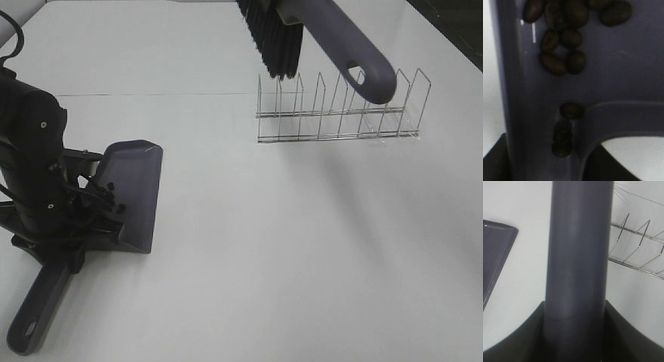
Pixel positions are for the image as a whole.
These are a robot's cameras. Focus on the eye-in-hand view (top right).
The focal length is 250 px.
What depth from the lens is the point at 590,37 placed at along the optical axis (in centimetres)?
10.3

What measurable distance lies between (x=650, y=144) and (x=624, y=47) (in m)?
0.051

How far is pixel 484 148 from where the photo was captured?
0.132 meters

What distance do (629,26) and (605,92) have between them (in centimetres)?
2.9

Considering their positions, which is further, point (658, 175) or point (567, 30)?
point (658, 175)

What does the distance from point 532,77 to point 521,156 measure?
0.133 ft

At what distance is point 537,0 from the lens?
93mm

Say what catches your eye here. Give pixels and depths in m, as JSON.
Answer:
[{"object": "coffee beans", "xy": [572, 8], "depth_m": 0.092}]

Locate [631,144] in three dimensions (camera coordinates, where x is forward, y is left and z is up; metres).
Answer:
(0.128, -0.028, -0.026)

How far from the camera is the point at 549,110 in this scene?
4.51 inches

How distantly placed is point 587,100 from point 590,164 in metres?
0.028

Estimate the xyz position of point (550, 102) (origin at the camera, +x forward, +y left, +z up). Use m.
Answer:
(0.113, 0.010, -0.006)

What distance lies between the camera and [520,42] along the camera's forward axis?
10.4 centimetres

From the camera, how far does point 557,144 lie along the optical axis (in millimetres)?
115

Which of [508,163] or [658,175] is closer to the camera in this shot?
[508,163]

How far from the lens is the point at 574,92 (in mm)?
112

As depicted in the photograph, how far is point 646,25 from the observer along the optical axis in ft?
0.343
